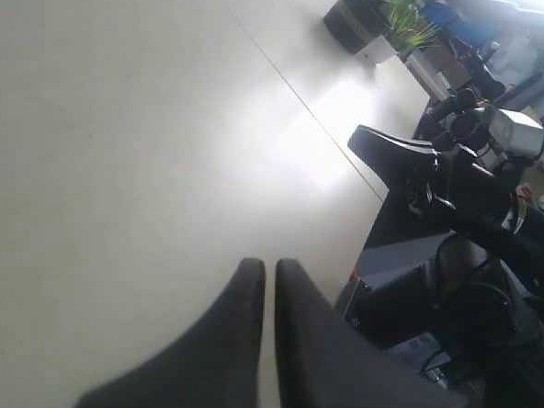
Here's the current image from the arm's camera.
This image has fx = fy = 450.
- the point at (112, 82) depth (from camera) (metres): 0.478
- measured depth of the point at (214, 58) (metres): 0.665
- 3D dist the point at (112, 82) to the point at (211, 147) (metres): 0.127
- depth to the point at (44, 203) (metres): 0.346
